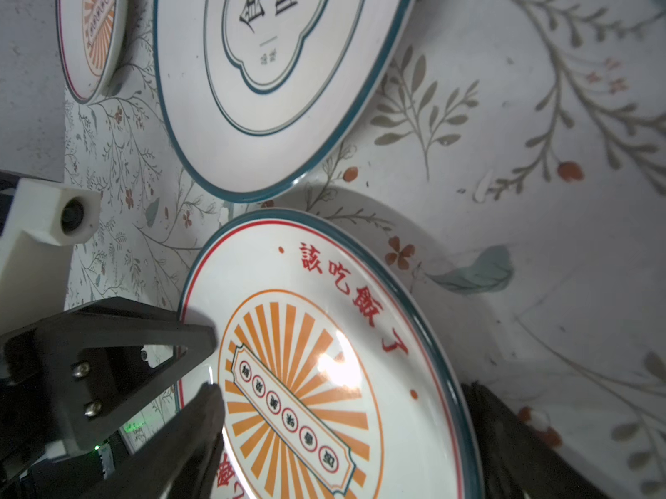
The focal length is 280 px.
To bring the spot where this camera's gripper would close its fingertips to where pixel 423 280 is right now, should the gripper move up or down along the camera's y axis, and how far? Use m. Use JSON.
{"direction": "up", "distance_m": 0.037}

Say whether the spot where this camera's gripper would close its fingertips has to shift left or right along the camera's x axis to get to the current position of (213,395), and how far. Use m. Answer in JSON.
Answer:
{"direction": "left", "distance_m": 0.042}

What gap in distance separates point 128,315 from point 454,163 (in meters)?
0.202

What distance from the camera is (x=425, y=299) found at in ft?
0.343

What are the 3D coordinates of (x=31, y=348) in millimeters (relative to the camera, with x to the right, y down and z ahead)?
(-148, 45, 146)

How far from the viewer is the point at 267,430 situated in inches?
6.12

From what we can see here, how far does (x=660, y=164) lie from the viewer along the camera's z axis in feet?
0.213

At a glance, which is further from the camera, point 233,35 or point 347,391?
point 233,35

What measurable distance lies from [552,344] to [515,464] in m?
0.034

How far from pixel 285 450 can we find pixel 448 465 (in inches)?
3.53

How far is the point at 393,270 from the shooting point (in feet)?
0.366

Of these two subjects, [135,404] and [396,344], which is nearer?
[396,344]

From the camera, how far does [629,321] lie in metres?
0.071

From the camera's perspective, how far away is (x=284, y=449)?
14.8 centimetres

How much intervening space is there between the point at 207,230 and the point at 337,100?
0.424 feet

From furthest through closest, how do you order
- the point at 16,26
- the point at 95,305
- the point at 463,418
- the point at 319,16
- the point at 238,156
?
1. the point at 16,26
2. the point at 95,305
3. the point at 238,156
4. the point at 319,16
5. the point at 463,418

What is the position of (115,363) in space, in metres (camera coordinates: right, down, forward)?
(-0.131, 0.065, 0.178)

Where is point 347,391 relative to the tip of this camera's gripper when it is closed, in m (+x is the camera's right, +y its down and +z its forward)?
(0.003, 0.009, 0.026)

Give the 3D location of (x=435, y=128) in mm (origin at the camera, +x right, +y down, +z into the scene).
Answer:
(37, -41, 97)

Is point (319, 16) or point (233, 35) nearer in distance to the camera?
point (319, 16)

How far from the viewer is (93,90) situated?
0.903 ft

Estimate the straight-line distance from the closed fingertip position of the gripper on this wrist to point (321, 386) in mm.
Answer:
38

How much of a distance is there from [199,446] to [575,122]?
0.453 ft

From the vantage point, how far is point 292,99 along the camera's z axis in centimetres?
13.5

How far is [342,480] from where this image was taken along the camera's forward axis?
125 millimetres

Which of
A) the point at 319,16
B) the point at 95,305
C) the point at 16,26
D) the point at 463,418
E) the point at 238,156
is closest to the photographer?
the point at 463,418

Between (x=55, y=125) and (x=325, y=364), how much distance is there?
0.560m
